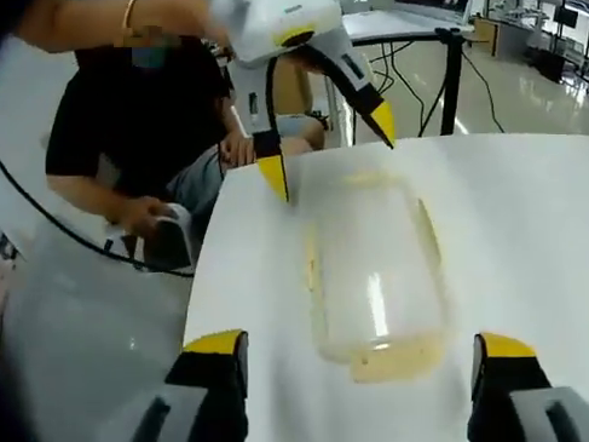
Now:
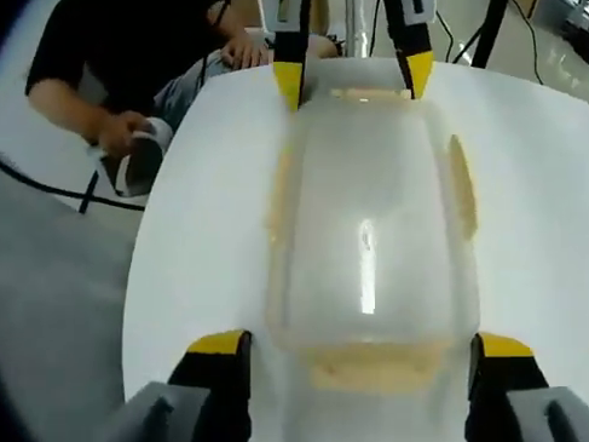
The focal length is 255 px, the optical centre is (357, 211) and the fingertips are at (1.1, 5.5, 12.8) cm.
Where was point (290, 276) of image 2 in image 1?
[326, 314]
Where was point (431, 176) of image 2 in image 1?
[408, 230]
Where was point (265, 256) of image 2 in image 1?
[308, 306]
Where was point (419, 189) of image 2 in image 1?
[401, 241]
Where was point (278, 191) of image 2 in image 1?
[308, 260]
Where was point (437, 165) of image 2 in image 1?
[413, 224]
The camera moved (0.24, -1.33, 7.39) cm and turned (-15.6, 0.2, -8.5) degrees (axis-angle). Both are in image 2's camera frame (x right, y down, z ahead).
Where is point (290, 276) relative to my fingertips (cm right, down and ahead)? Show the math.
Same point in image 1: (326, 314)
Lens distortion: too large to triangulate
Depth by eye ≈ 13.4 cm
Right of the camera ≈ -3.7 cm
Down from the camera ≈ 3.6 cm
Offset = (right, down, depth) - fingertips = (-3.7, 3.6, 13.4) - (1.1, 5.5, 12.8) = (-4.8, -1.9, 0.6) cm
Between the fingers? no
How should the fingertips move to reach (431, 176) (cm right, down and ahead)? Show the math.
Same point in image 1: (408, 230)
Lens distortion: small
Without the rotation = (408, 230) rotated by (15.6, -0.2, 8.5) degrees = (410, 168)
Shift in x = 410 - 431 = -21 px
Pixels from centre = 410 - 357 = 53 px
Depth = (focal length × move right - pixels from centre × move ahead) / shift = (255 × 0.24 - 53 × 7.39) / (-21) = (61.2 - 391.67) / (-21) = -330.47 / (-21) = 15.7 cm
Right of the camera ≈ 4.7 cm
Down from the camera ≈ -2.3 cm
Offset = (right, down, depth) - fingertips = (4.7, -2.3, 15.7) - (1.1, 5.5, 12.8) = (3.6, -7.8, 2.9) cm
Between the fingers? no
